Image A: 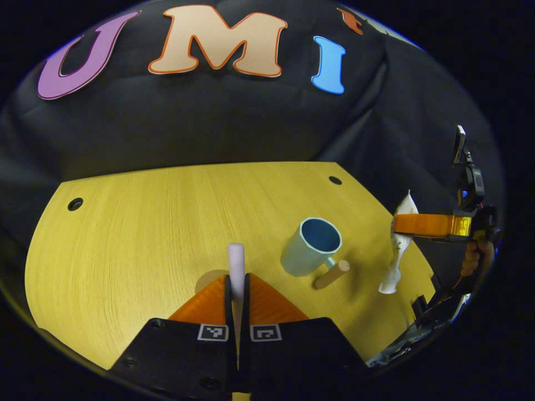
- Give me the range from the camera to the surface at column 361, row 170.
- 828 millimetres.
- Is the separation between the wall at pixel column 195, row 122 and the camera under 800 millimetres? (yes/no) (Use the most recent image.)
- Yes.
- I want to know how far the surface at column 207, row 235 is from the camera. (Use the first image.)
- 334 millimetres.
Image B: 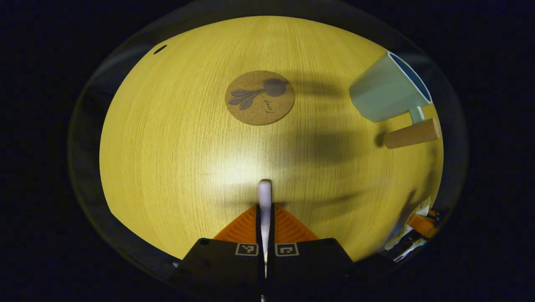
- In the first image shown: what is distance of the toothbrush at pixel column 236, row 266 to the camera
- 130 millimetres.
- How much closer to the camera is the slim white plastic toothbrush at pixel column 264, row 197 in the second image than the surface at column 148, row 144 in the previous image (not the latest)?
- 234 millimetres.
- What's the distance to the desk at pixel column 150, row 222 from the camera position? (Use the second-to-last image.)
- 311 millimetres.
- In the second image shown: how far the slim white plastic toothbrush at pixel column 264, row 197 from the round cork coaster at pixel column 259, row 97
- 136 millimetres.
